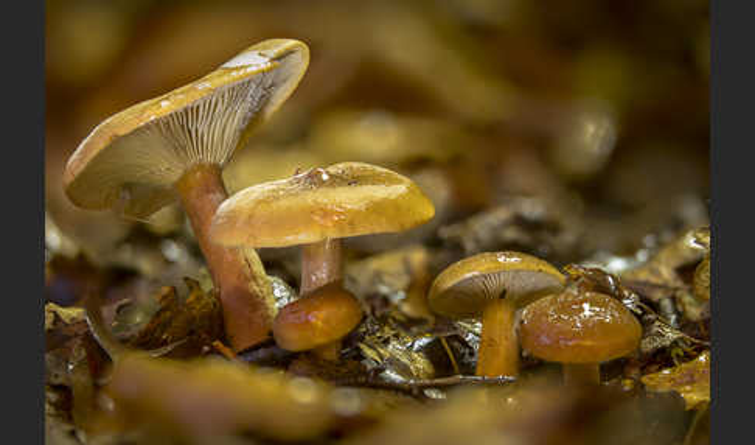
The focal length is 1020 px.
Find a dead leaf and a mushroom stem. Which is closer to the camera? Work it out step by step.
Dead leaf: pixel (684, 380), depth ≈ 17.9 cm
Mushroom stem: pixel (227, 262), depth ≈ 20.9 cm
Depths: 17.9 < 20.9
Closer: dead leaf
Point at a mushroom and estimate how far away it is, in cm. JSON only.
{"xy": [194, 164], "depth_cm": 21.4}
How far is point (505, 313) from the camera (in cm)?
19.1
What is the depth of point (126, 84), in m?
0.264
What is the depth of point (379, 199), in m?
0.174
